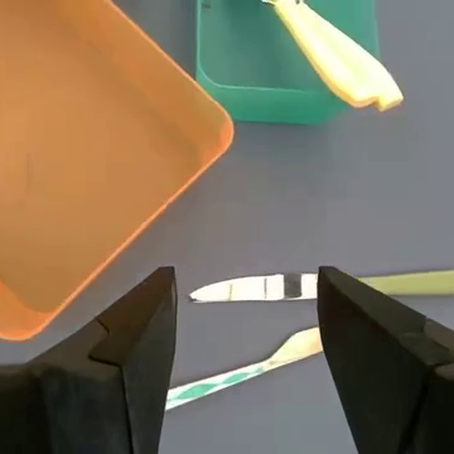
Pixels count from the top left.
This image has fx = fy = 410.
fingertip proximity the fork located at x=245, y=371 or the green-handled knife located at x=416, y=284 ... The fork.
